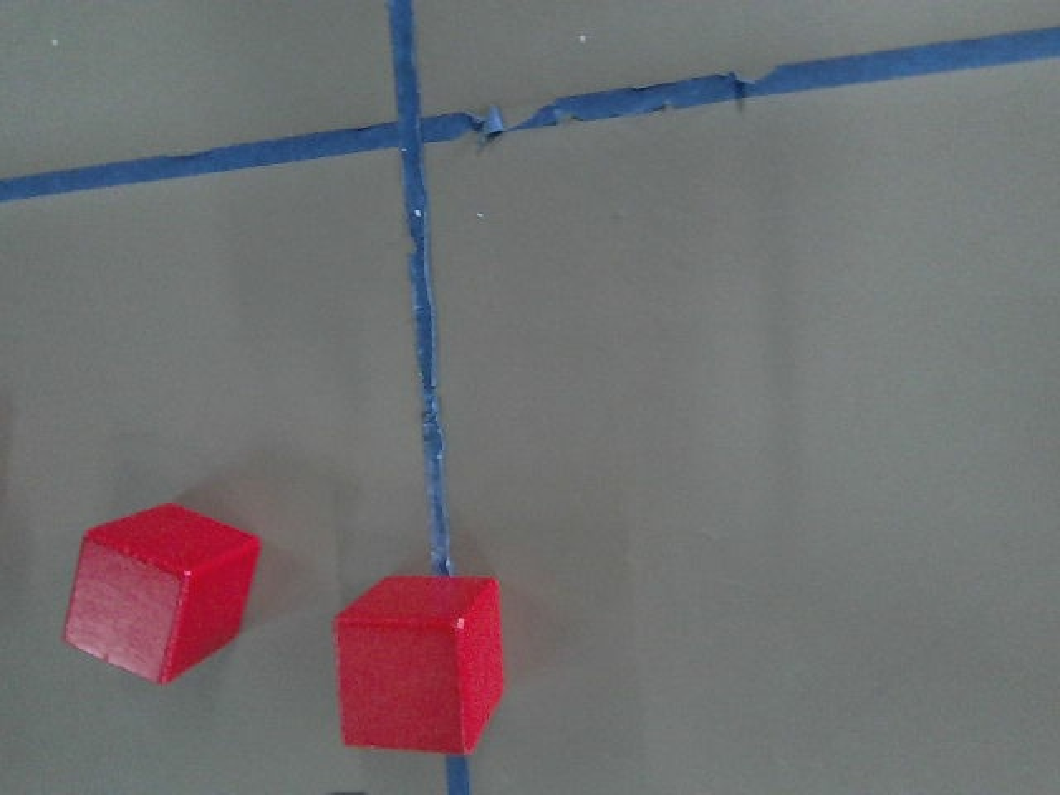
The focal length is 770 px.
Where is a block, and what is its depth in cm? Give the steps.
Pixel: (163, 575)
Opposite edges: (76, 569), (243, 614)
Apparent size = √((243 - 76)² + (614 - 569)²) = 173 px
True size ≈ 6.7 cm
Distance = focal length · true size / apparent size = 770 · 6.7 / 173 = 29.8 cm
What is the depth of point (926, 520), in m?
0.276
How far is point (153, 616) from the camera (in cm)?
28.8
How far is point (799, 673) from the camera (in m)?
0.290
